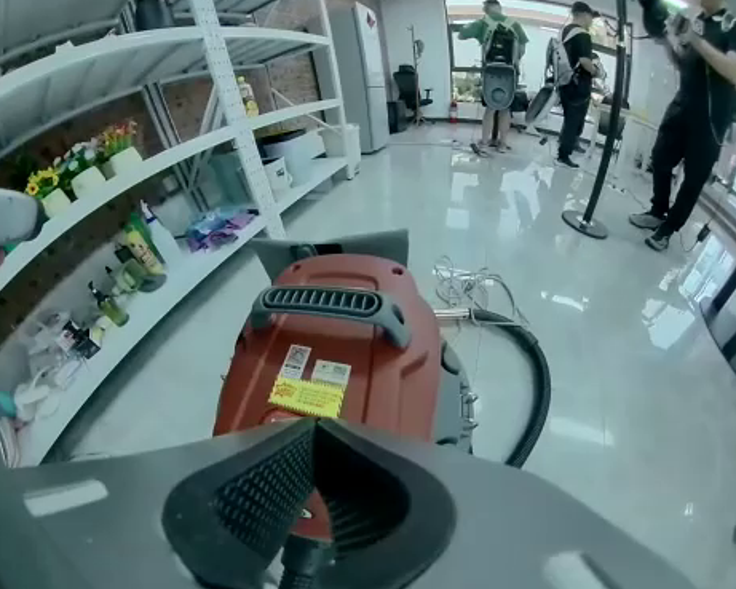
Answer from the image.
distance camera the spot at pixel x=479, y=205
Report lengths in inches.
52.7 in

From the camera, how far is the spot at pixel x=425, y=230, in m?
1.140 m

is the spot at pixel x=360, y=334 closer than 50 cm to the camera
Yes

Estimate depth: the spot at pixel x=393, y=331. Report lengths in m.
0.181 m

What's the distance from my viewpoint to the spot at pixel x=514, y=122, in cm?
372.2 cm

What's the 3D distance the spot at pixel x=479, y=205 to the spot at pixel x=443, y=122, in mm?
4248 mm

